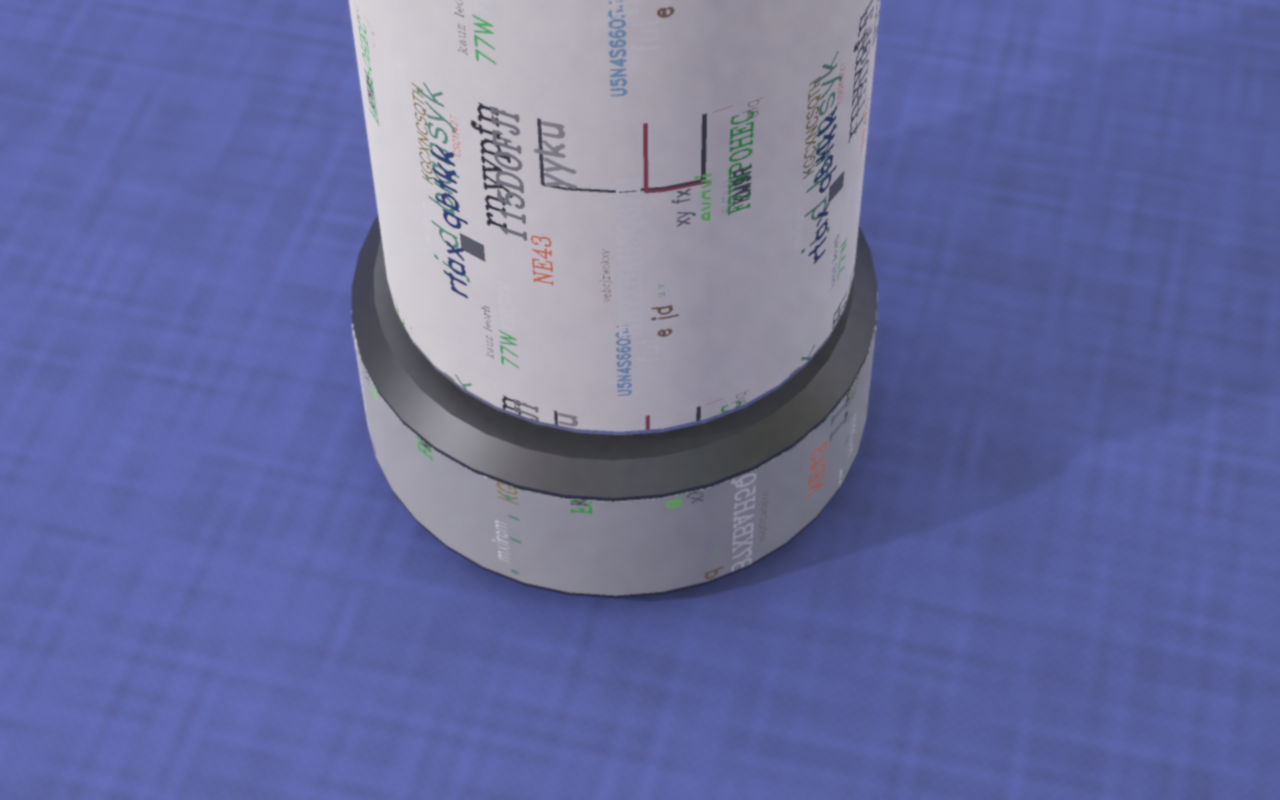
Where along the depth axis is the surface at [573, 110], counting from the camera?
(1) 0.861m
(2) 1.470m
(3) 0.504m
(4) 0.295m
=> (4)
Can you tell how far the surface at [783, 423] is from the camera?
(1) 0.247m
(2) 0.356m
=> (2)
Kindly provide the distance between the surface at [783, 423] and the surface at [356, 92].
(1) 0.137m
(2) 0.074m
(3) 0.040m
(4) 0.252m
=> (1)
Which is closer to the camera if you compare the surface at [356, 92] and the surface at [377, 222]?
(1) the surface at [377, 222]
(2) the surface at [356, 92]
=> (1)
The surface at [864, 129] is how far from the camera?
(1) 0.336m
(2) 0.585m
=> (1)
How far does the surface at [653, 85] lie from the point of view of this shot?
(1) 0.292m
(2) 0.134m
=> (1)
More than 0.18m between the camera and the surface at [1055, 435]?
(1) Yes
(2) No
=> (1)
